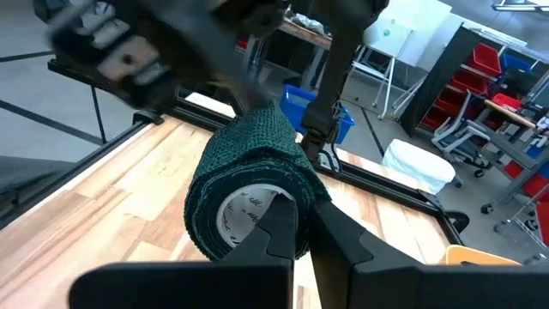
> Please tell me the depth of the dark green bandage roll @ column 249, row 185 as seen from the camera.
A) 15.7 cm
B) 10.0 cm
B
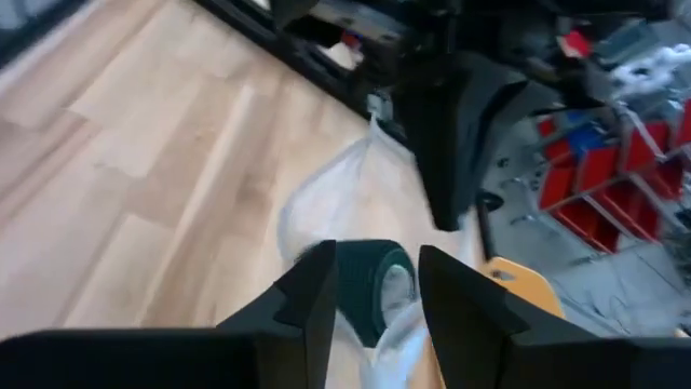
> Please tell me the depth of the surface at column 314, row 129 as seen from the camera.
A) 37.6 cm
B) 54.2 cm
B
